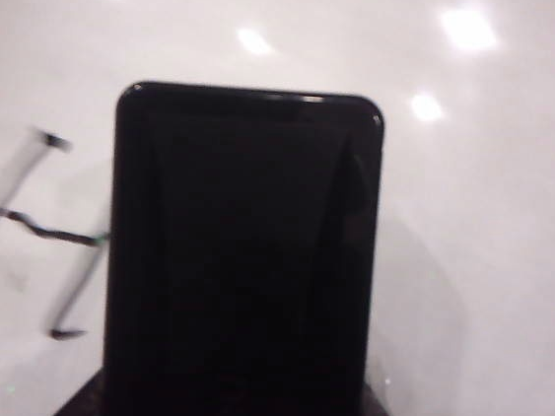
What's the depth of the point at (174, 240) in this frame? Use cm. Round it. 8
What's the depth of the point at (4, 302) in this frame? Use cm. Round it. 17
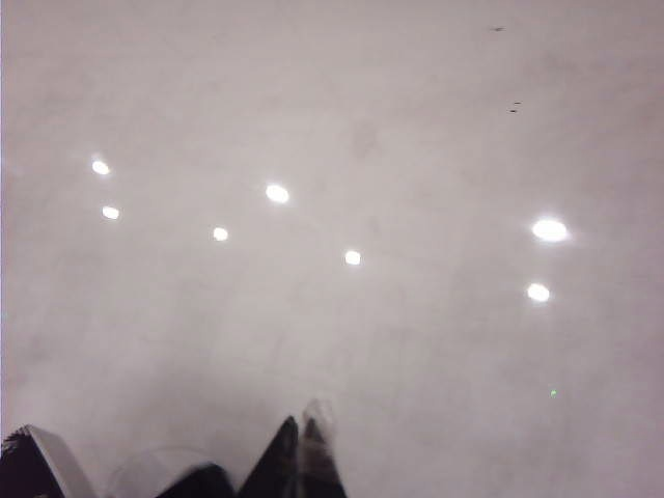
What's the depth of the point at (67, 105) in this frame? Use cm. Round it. 45
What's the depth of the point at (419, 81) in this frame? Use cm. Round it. 36
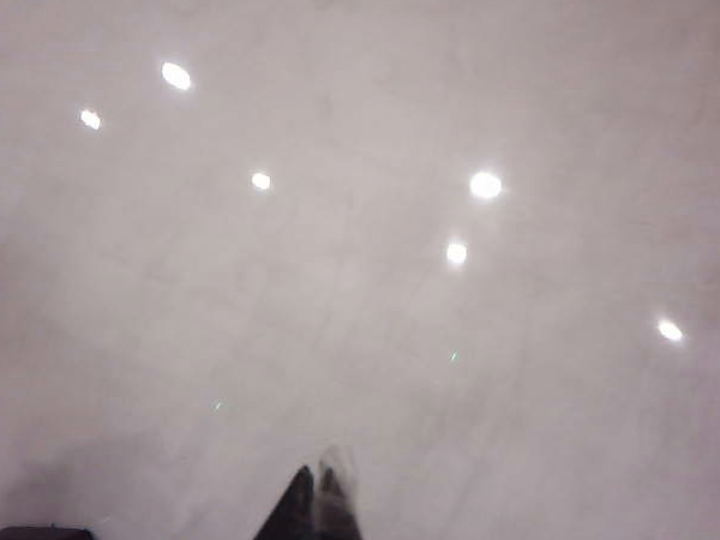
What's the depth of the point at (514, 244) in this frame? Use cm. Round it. 27
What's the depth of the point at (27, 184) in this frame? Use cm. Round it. 28
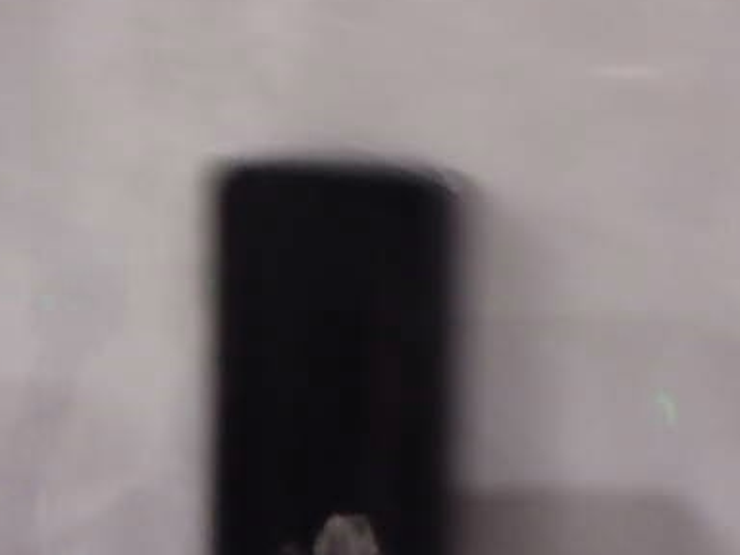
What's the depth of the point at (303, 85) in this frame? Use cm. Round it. 20
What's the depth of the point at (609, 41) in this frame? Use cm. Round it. 18
